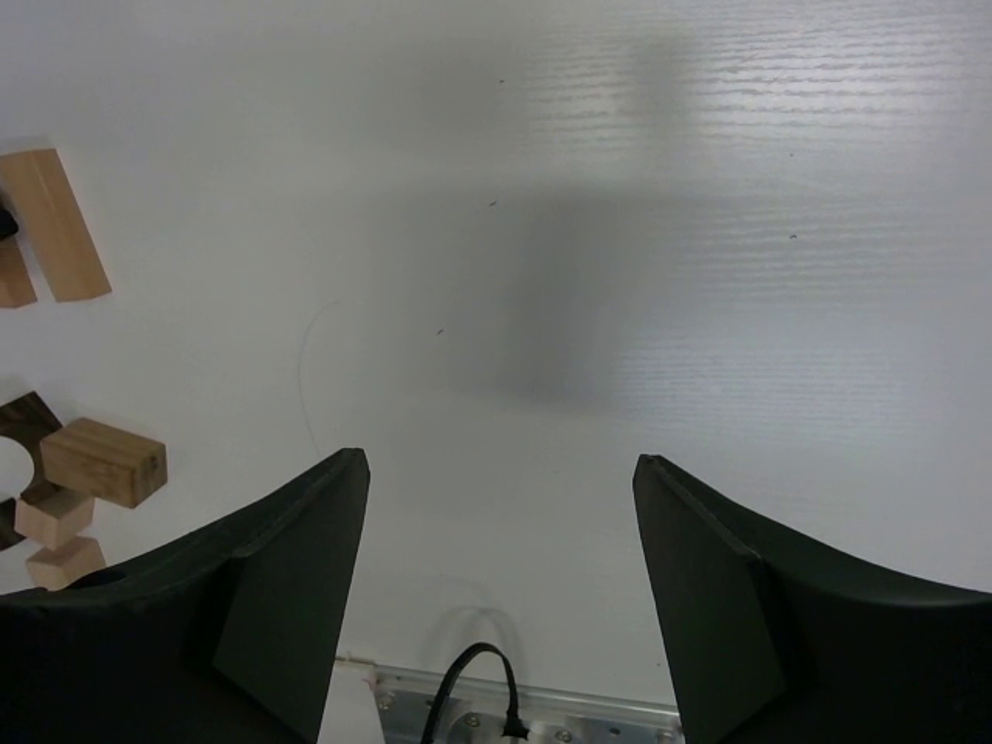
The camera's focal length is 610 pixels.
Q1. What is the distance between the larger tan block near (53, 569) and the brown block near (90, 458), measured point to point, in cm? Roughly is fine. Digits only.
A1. 11

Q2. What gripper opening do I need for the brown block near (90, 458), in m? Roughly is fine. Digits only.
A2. 0.04

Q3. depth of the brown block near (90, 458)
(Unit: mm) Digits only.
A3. 346

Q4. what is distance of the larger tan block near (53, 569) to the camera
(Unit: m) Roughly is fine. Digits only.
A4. 0.40

